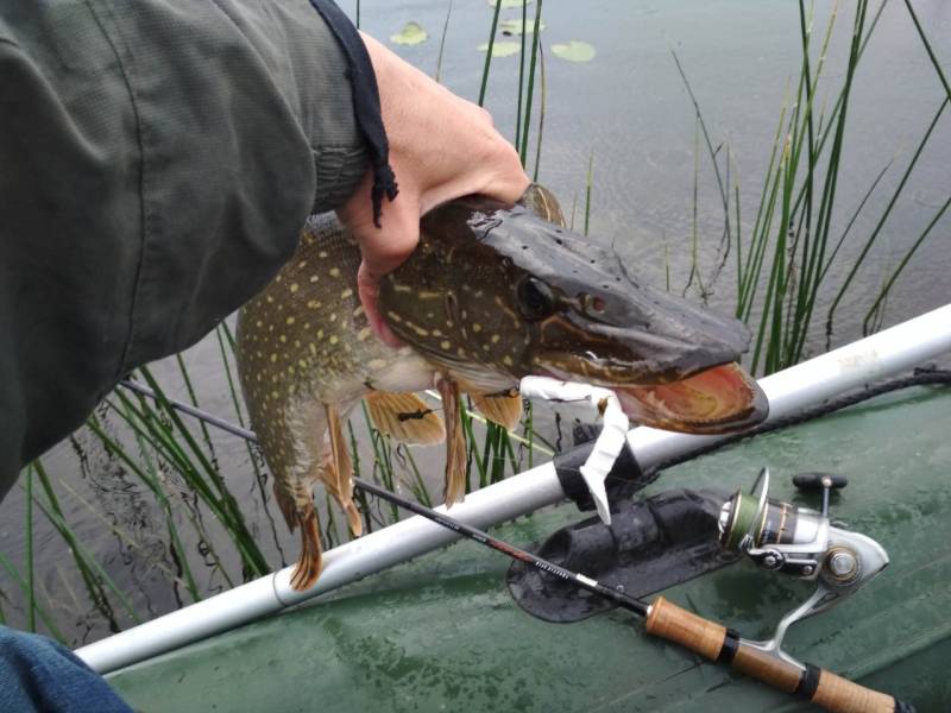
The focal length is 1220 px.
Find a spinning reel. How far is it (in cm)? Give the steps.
Pixel: (800, 547)
Edges: (736, 492), (848, 594)
Span in pixels = √((848 - 736)² + (594 - 492)²) = 151 px
Real span ≈ 8.3 cm
Distance = focal length · real span / span in pixels = 1220 · 8.3 / 151 = 67.1 cm
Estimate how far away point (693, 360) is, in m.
0.530
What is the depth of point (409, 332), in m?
0.645
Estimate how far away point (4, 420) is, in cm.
43.2
